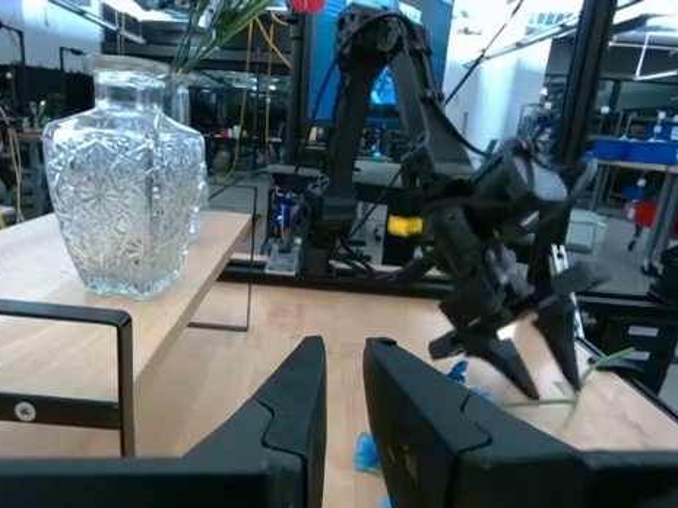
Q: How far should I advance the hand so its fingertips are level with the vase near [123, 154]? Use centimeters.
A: 15.4 cm
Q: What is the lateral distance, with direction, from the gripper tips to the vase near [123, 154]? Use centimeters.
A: Left: 10.1 cm
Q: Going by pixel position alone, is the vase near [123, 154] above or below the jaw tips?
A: Above
